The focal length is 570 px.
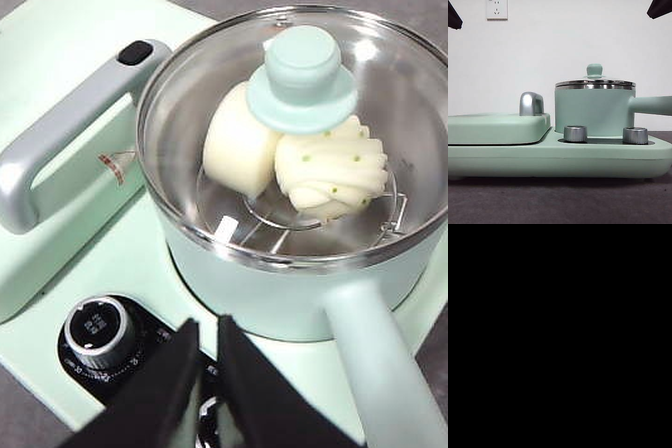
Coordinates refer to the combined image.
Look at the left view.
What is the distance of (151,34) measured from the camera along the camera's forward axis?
0.39m

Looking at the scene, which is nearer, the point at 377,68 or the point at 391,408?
the point at 391,408

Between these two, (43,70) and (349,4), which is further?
(349,4)

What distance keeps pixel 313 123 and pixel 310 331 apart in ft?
0.35

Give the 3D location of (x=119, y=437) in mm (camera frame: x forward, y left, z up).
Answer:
(77, 14, -28)

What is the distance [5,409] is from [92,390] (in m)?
0.09

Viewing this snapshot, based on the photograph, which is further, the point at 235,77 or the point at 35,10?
the point at 35,10

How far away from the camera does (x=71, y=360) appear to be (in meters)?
0.30

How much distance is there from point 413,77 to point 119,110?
6.53 inches

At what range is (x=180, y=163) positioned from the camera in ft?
0.96

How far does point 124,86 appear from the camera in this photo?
31.6 centimetres

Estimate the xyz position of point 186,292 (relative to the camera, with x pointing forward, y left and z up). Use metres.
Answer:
(0.322, 0.021, -0.038)

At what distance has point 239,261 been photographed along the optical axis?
23.8cm

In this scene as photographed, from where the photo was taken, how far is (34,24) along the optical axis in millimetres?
415

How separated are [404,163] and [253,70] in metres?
0.10

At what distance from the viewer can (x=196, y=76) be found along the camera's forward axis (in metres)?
0.30

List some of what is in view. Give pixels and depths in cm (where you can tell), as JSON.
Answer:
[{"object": "smooth bun", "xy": [240, 143], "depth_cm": 29.0}, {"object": "ridged bun", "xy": [333, 172], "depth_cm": 27.2}, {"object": "small steamer", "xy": [310, 241]}]

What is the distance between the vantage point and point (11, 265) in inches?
11.88
